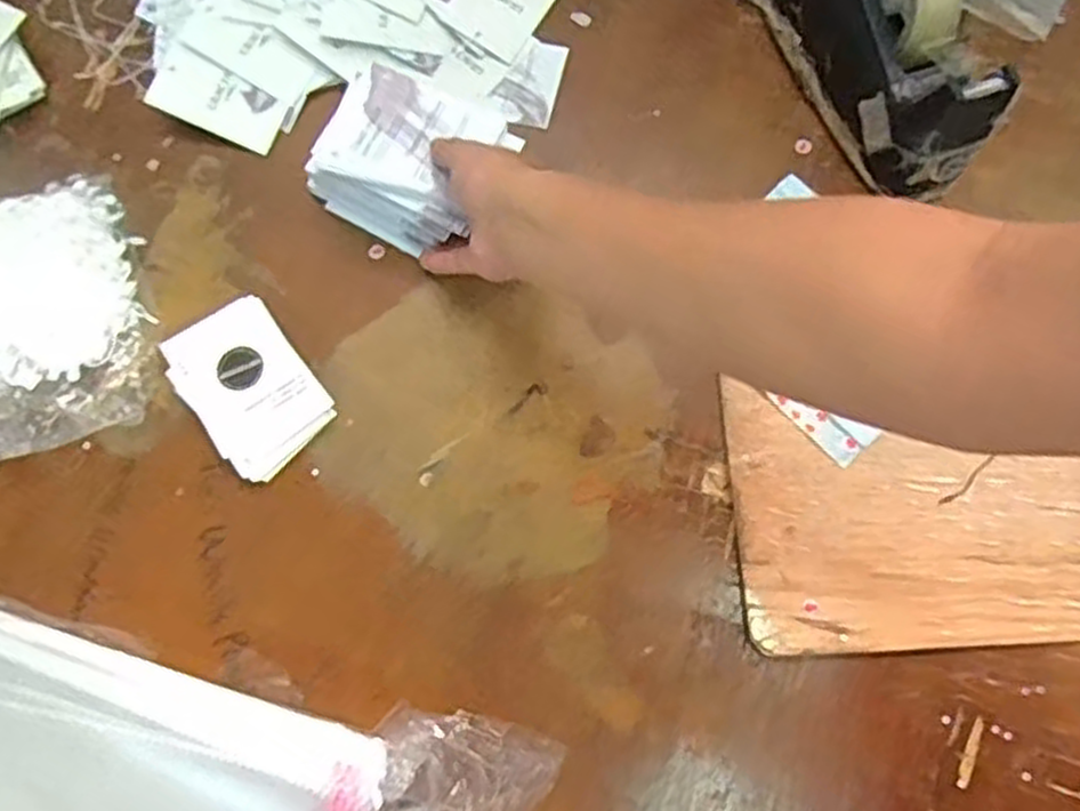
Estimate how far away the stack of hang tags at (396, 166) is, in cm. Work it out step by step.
Opposite edges: (311, 148), (467, 235)
Physical size ≈ 11.8 cm
Size in the image = √((467 - 311)² + (235 - 148)²) = 179 px
Focal length ≈ 870 px
Depth = focal length × physical size / size in the image = 870 × 11.8 / 179 = 57.4 cm
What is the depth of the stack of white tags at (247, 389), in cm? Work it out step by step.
Opposite edges: (199, 320), (296, 455)
Physical size ≈ 10.7 cm
Size in the image = √((296 - 199)² + (455 - 320)²) = 166 px
Depth = focal length × physical size / size in the image = 870 × 10.7 / 166 = 56.1 cm
